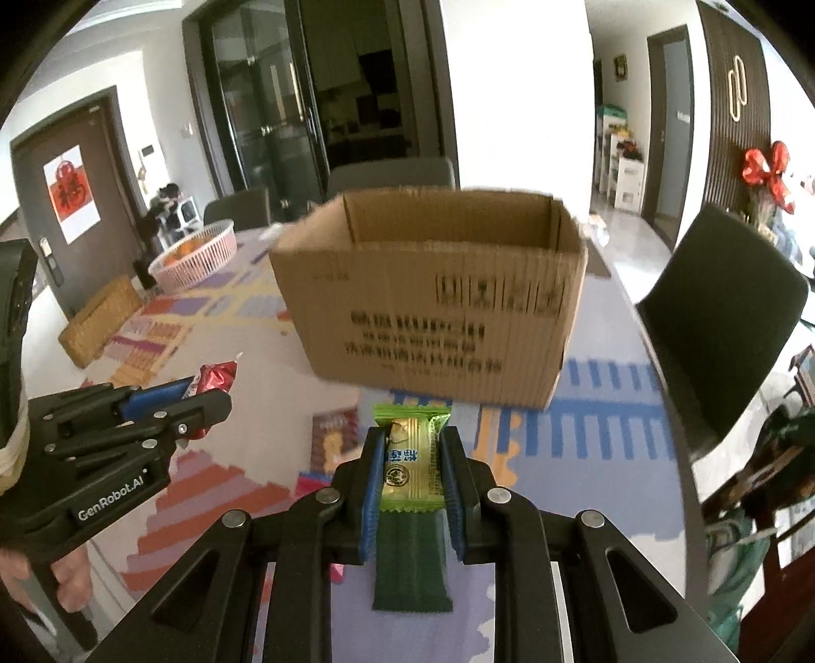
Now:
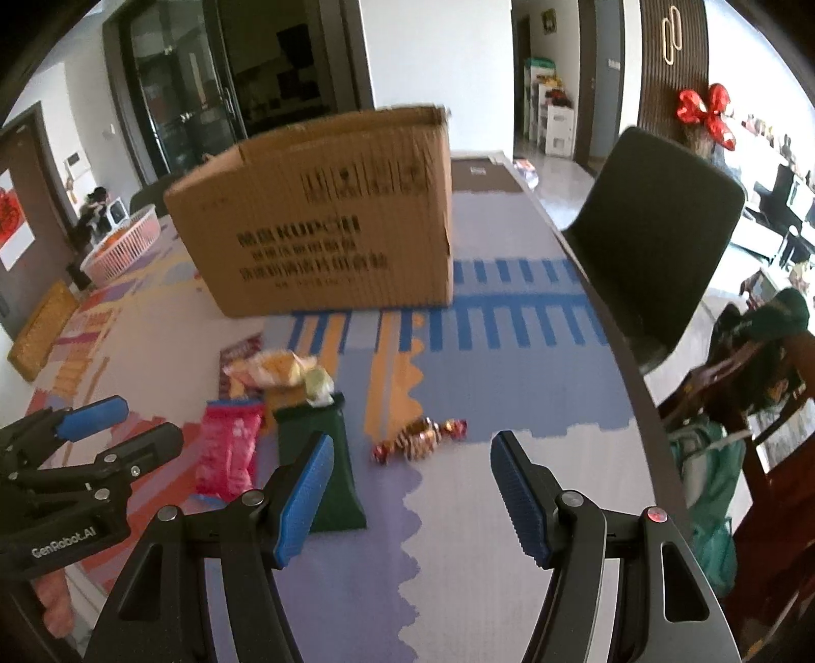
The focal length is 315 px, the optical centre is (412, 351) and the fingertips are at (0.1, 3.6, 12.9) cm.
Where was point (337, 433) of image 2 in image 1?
[435, 519]
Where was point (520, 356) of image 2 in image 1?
[603, 468]
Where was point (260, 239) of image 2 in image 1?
[375, 322]
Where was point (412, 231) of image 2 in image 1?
[534, 348]
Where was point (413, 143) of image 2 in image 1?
[557, 272]
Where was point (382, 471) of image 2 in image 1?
[472, 567]
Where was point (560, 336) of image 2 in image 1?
[637, 450]
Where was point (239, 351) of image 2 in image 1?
[334, 423]
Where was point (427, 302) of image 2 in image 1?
[526, 404]
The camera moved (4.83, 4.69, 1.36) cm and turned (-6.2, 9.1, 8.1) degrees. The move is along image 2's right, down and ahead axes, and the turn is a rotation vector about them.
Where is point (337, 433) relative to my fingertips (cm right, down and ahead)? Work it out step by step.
In image 1: (435, 519)
Lens distortion: too large to triangulate
Depth by eye ≈ 19.1 cm
Right of the camera ≈ -4.7 cm
Down from the camera ≈ 5.2 cm
From the fingertips = (right, down, depth) − fingertips = (-4.7, 5.2, 19.1) − (0.1, 3.6, 12.9) = (-4.8, 1.6, 6.2) cm
Is that point where the fingertips would close? no
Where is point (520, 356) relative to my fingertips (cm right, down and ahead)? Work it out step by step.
In image 1: (603, 468)
Lens distortion: too large to triangulate
Depth by eye ≈ 22.7 cm
Right of the camera ≈ 8.2 cm
Down from the camera ≈ 0.4 cm
From the fingertips = (right, down, depth) − fingertips = (8.2, 0.4, 22.7) − (0.1, 3.6, 12.9) = (8.1, -3.2, 9.8) cm
Is that point where the fingertips would close? no
